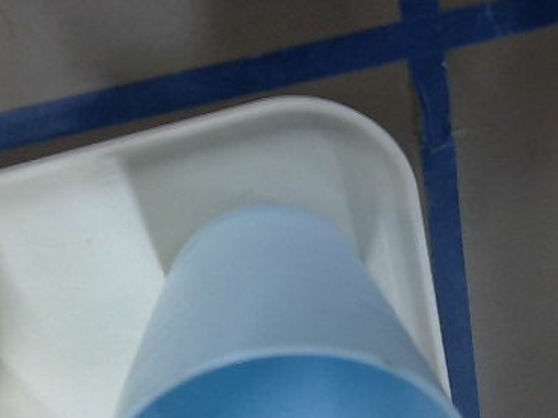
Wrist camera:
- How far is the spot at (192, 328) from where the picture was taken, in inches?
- Roughly 5.3 inches
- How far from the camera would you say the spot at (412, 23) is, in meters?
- Roughly 0.183 meters
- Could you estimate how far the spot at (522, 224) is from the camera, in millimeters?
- Roughly 212 millimeters
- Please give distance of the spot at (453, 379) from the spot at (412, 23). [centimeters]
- Roughly 12.3 centimeters
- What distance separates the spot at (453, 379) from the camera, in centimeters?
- Roughly 23.7 centimeters
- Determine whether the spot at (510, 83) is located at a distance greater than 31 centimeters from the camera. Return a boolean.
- False
